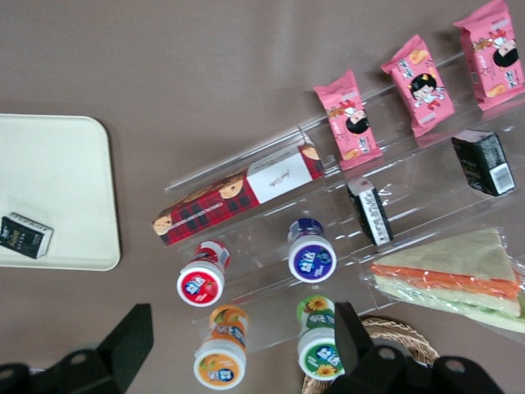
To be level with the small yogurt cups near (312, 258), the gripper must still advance 20 centimeters.
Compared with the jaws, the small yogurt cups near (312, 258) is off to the right.
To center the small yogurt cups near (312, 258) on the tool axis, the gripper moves 6 centimeters to the right and 4 centimeters down.
